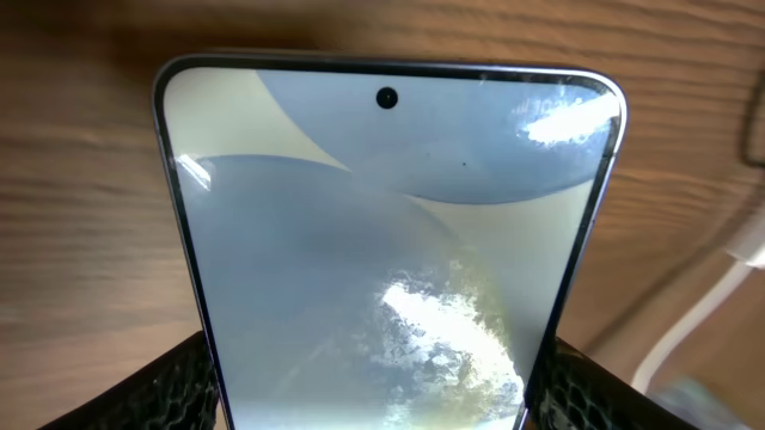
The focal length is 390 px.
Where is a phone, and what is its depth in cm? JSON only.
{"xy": [389, 183], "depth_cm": 6.5}
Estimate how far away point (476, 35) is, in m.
0.140
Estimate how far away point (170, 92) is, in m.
0.060
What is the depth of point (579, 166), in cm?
6.3
